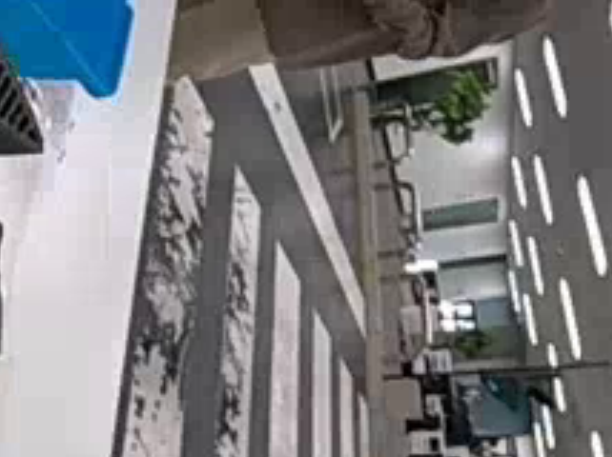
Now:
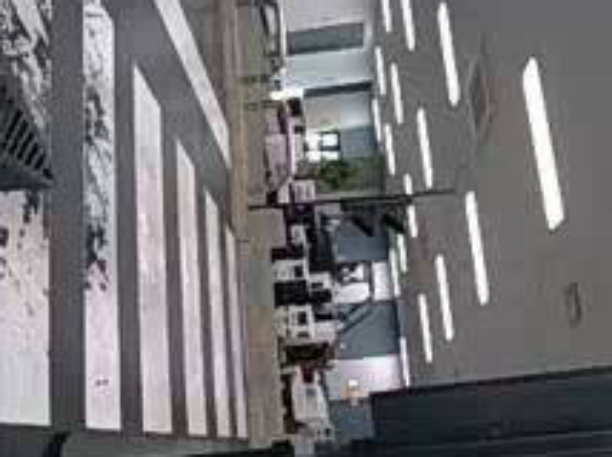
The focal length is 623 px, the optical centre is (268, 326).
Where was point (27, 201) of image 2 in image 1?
[166, 372]
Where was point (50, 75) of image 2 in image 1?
[199, 254]
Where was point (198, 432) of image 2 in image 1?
out of view
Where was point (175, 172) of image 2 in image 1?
[312, 343]
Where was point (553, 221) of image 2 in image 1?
out of view
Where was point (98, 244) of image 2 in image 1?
[231, 414]
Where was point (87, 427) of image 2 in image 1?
out of view
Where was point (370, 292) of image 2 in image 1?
out of view
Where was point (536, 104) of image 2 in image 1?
out of view
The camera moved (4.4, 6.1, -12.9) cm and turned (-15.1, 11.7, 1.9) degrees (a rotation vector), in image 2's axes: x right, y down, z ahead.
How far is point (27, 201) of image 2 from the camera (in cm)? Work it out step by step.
In image 1: (166, 372)
Lens distortion: small
With the camera's turn undone = (166, 372) rotated by (15.1, -11.7, -1.9) degrees = (24, 209)
Disparity in y = 209 − 201 = 8 px, too small to triangulate
Depth by eye ≈ 237.7 cm
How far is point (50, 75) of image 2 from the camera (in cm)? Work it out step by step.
In image 1: (199, 254)
Lens distortion: small
With the camera's turn undone = (199, 254) rotated by (15.1, -11.7, -1.9) degrees = (49, 75)
Disparity in x = 49 − 50 = -1 px, too small to triangulate
Depth by eye ≈ 268.7 cm
